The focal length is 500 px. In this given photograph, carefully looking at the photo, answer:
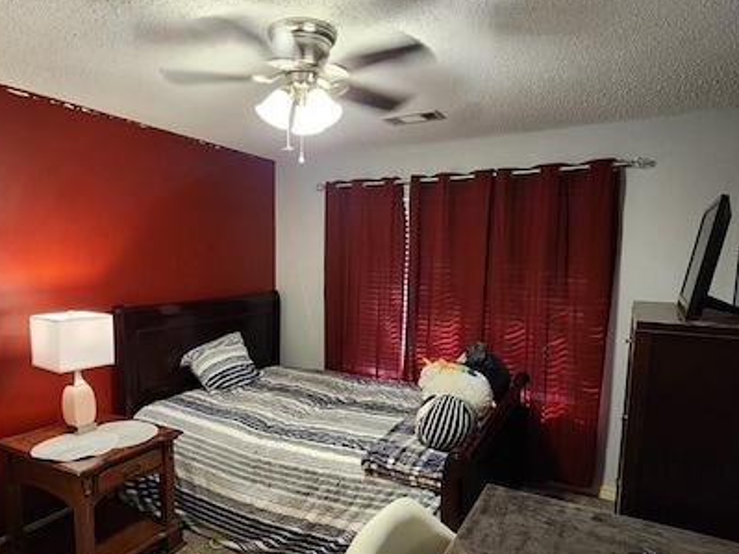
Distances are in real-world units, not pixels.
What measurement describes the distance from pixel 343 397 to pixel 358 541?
7.14 ft

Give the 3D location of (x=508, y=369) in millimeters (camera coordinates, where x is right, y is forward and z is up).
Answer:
(881, 3255, -611)

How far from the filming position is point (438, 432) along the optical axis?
234 cm

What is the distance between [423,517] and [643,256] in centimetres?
250

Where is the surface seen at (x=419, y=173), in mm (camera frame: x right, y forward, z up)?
(350, 3790, 747)

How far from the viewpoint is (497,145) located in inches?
141

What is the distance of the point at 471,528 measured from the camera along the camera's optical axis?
128 centimetres

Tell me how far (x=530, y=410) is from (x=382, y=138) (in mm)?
2110

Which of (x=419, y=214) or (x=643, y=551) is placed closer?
(x=643, y=551)

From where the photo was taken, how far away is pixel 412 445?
2.42m

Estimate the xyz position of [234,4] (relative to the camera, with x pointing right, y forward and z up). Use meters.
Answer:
(-0.45, 1.67, 0.88)

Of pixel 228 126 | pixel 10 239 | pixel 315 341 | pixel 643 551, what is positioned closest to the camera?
pixel 643 551

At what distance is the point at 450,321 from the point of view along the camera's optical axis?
3.63 m

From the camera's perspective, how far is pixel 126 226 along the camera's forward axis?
307 centimetres

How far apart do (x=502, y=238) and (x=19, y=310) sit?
2932mm

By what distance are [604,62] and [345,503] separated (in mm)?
2271

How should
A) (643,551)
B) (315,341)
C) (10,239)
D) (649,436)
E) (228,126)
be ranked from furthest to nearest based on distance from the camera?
(315,341), (228,126), (10,239), (649,436), (643,551)

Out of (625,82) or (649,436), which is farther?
(625,82)

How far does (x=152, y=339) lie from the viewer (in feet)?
10.3

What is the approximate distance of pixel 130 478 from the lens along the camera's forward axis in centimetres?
223

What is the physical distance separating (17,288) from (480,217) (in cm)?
284

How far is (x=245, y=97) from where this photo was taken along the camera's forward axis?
2.64 meters

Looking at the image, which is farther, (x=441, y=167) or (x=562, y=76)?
(x=441, y=167)
